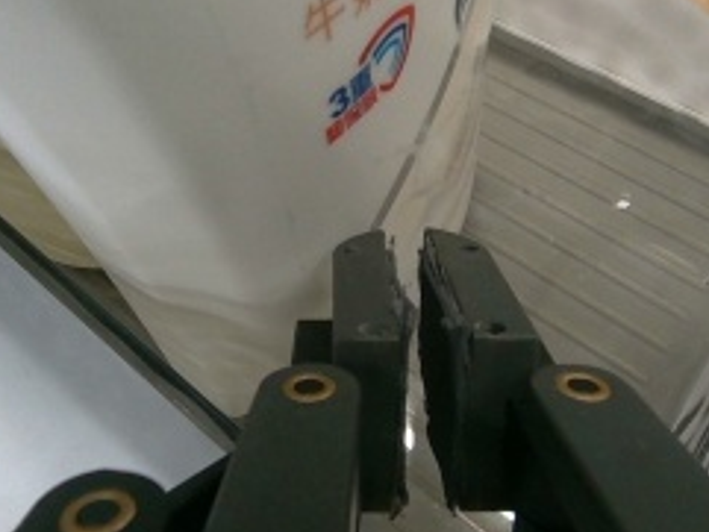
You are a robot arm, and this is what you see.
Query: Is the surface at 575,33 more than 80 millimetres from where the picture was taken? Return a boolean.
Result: True
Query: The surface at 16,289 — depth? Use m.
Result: Approx. 0.177 metres.
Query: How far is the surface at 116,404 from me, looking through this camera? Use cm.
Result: Approx. 16.0 centimetres.
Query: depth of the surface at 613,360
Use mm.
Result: Approx. 156 millimetres.
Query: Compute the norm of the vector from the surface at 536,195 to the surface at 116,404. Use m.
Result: Approx. 0.125 metres.
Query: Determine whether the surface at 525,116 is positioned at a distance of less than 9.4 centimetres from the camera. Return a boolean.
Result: False
